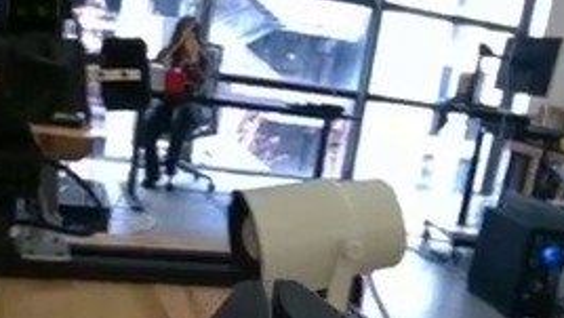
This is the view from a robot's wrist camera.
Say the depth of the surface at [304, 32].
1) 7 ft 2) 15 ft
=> 2)
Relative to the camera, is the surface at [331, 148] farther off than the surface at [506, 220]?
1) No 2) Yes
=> 2)
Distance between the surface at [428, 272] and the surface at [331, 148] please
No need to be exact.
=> 3 ft
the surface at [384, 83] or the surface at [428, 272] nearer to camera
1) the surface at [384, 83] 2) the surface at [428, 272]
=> 2)
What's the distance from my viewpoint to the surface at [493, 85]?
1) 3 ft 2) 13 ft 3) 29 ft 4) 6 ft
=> 2)
